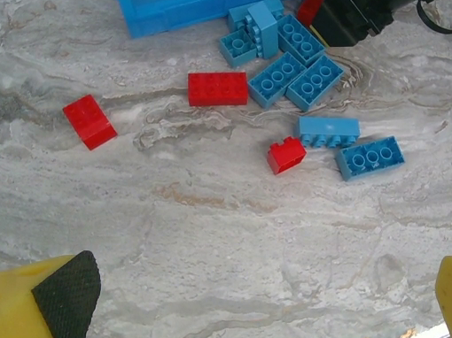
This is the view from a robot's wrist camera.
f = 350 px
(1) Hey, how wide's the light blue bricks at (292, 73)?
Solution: 0.033 meters.
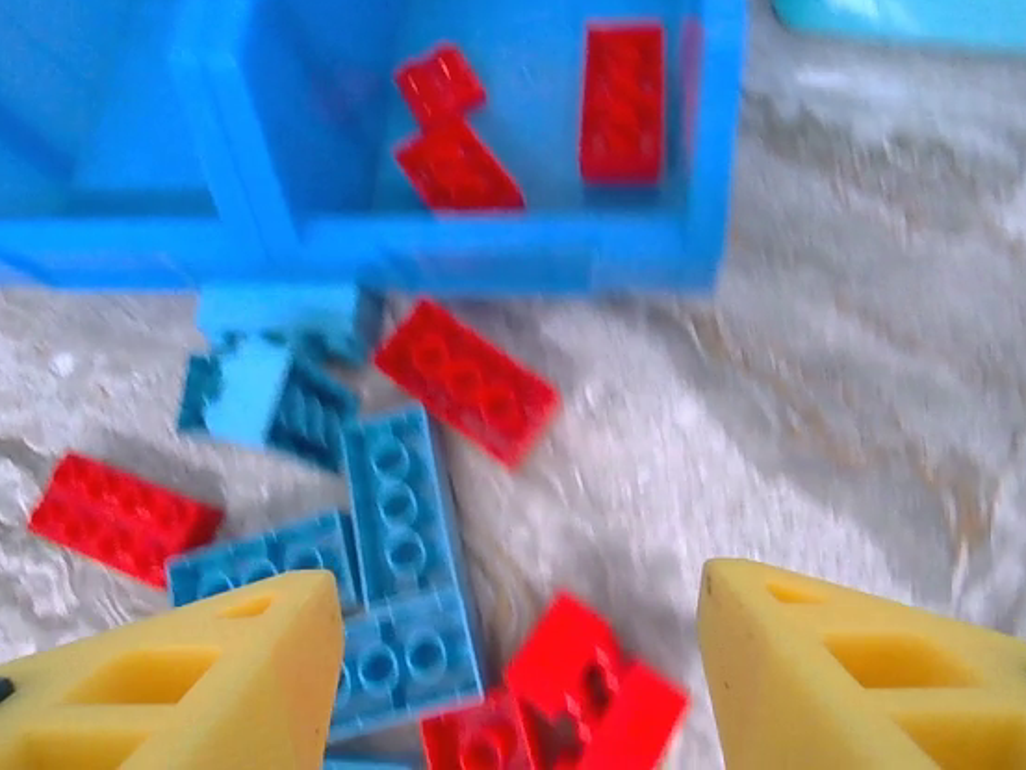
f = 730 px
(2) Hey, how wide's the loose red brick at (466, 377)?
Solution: 0.033 meters.
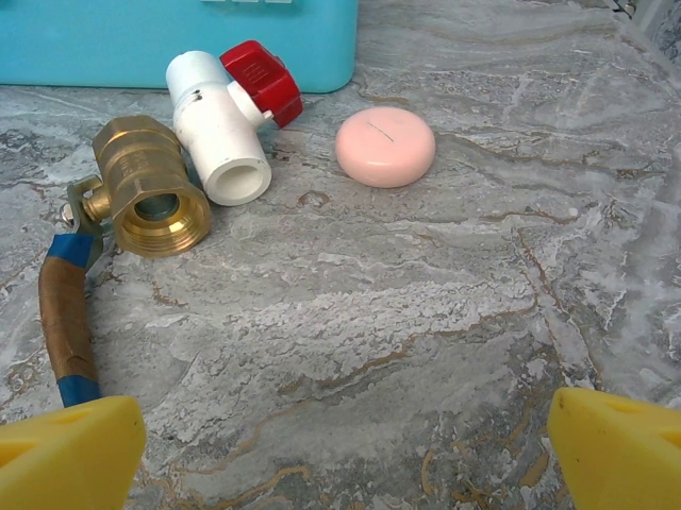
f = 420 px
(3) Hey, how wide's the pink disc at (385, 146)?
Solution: 0.048 meters.
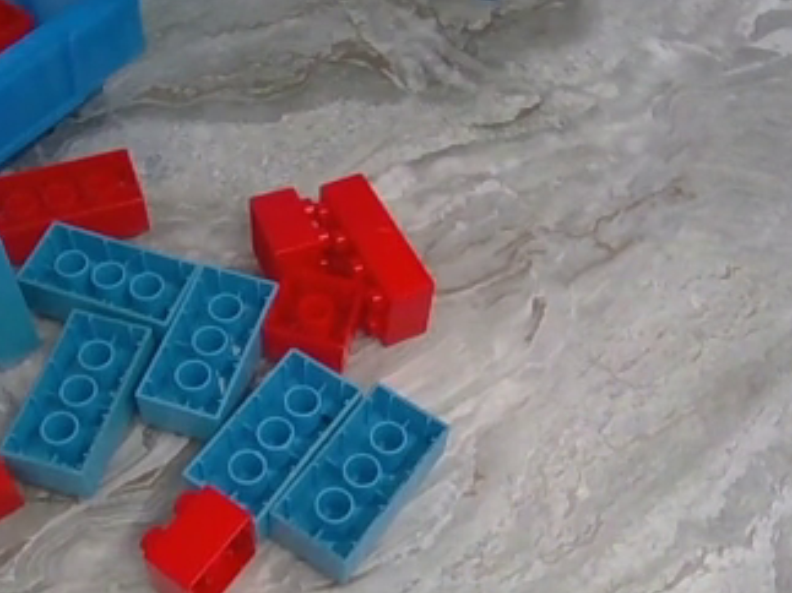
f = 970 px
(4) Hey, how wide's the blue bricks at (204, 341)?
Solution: 0.037 meters.
